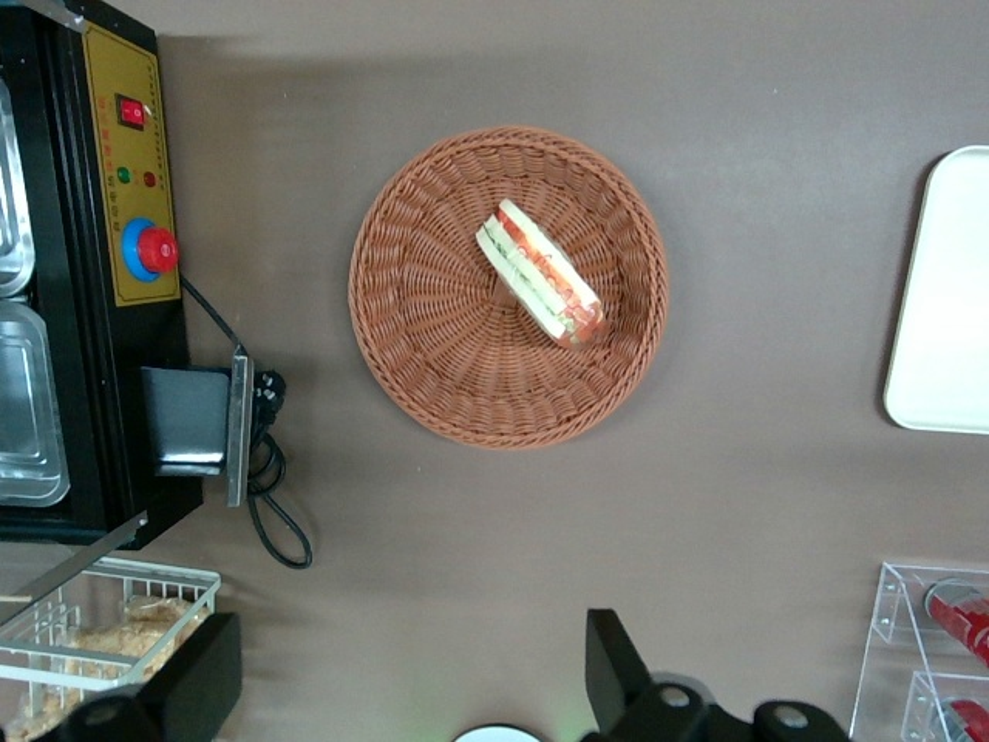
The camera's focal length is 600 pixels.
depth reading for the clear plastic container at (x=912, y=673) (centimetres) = 65.1
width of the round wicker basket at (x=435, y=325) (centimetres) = 29.0
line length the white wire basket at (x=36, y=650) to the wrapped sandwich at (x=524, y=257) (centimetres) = 56.6
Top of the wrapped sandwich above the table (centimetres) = 12.7
